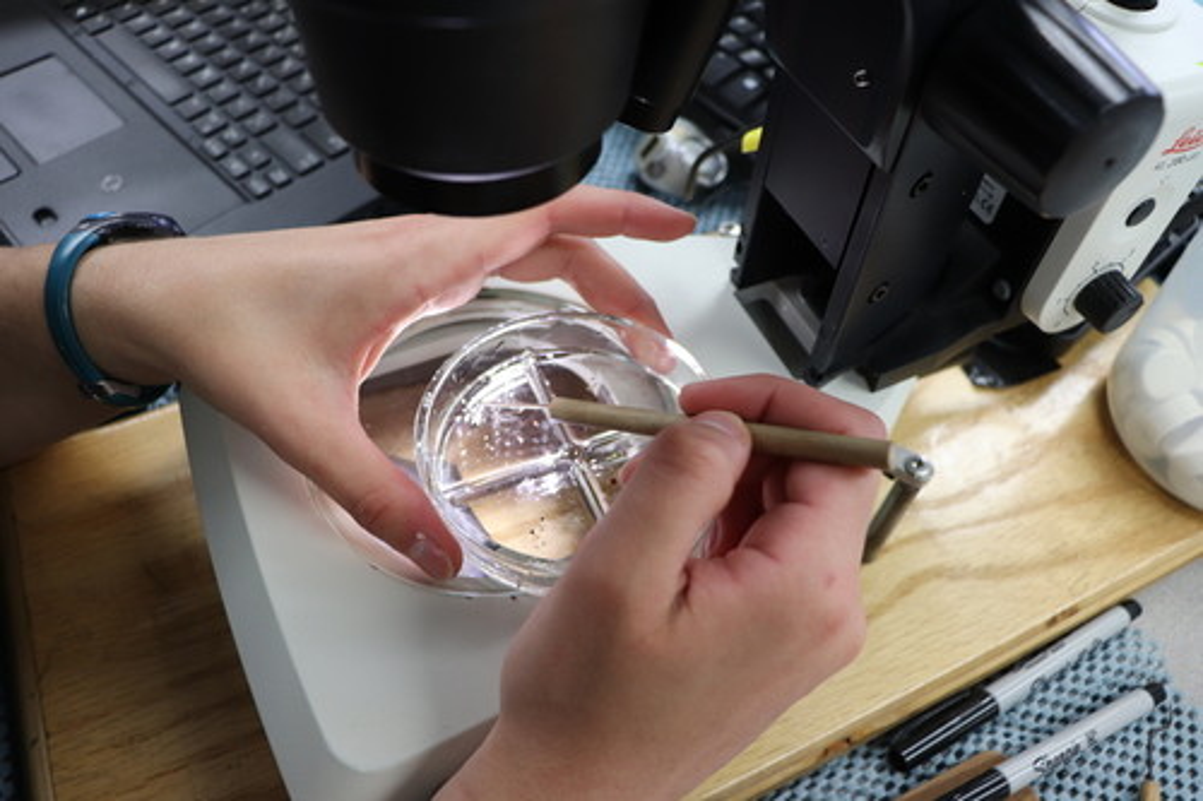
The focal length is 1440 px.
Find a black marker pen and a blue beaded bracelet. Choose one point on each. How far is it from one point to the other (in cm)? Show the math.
Black marker pen: pixel (999, 691), depth ≈ 51.8 cm
Blue beaded bracelet: pixel (63, 304), depth ≈ 50.6 cm
Gap across the image ≈ 36.0 cm
Depth gap = 51.8 − 50.6 = 1.2 cm
Distance = √(gap across the image² + depth gap²) = √(36.0² + 1.2²) = 36.0 cm
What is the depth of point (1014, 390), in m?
0.566
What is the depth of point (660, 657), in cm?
39.8
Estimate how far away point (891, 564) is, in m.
0.519
